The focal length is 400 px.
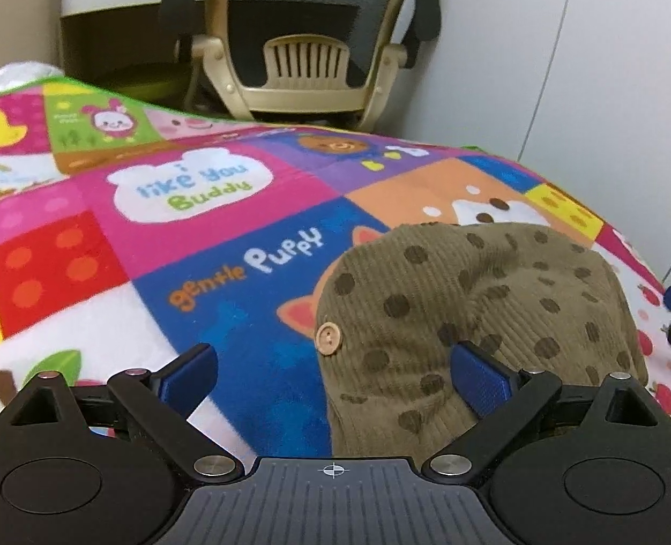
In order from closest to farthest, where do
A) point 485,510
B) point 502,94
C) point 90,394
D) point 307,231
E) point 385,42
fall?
point 485,510 < point 90,394 < point 307,231 < point 502,94 < point 385,42

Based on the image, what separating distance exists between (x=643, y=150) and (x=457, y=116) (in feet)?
1.51

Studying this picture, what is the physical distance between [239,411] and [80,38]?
128.8 centimetres

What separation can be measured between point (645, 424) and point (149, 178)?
36.6cm

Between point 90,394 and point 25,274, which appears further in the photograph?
point 25,274

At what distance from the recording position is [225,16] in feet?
2.21

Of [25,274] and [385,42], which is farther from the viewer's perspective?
[385,42]

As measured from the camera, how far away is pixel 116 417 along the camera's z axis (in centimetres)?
8.3

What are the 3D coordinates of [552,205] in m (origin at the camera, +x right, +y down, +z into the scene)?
(0.249, -0.075, 0.410)

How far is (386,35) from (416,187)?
0.64 m

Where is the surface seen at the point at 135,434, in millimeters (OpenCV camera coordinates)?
(-43, 36, 75)

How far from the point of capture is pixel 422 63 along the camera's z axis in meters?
0.90

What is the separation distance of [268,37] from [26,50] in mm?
675

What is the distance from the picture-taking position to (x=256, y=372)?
205 millimetres

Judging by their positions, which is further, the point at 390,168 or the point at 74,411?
the point at 390,168

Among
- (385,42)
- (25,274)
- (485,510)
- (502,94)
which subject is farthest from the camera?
(385,42)

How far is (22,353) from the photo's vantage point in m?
0.18

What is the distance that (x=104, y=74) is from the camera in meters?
1.10

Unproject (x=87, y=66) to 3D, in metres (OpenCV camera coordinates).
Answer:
(-0.813, -0.659, 0.999)

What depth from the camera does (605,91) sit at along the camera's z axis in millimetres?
497

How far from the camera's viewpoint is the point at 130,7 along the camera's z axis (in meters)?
0.86

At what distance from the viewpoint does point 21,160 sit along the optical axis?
0.40m

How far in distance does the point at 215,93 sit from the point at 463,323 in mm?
780
